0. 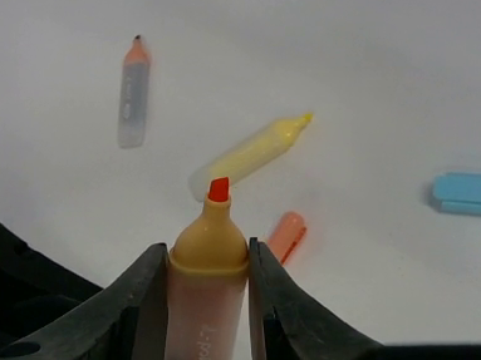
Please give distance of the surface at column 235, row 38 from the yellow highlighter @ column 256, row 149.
10.6 cm
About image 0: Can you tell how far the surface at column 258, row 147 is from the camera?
35.8 cm
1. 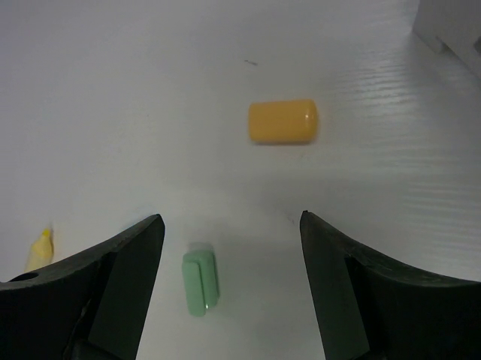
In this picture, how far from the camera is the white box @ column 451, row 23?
11.9 cm
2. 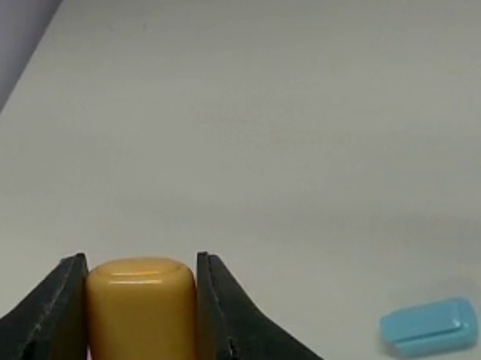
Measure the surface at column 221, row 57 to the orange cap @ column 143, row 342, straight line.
45.2 cm
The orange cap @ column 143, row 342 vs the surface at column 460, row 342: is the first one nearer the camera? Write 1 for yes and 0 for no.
1
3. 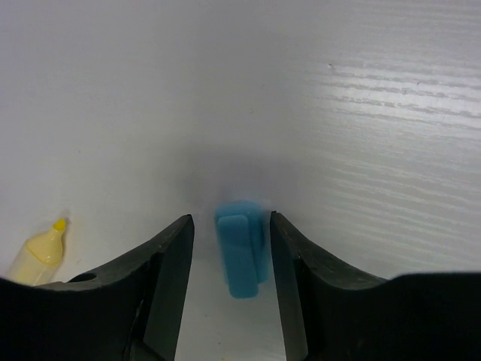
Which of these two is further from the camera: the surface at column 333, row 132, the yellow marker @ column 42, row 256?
the yellow marker @ column 42, row 256
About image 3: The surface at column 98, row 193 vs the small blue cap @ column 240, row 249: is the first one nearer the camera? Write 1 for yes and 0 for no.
0
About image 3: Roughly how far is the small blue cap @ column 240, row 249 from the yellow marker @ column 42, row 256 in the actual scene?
12.0 cm
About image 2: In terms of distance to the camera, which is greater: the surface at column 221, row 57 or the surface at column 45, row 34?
the surface at column 45, row 34
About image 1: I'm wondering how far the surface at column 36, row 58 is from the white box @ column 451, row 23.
33.0 cm
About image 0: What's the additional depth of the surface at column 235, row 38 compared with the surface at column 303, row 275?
7.2 cm
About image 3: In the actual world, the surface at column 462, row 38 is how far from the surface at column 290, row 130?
8.0 cm
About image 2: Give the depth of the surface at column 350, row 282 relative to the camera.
39.2 cm
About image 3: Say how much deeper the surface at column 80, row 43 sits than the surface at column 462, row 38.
3.7 cm
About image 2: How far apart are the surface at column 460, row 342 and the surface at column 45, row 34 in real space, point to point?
60.6 cm
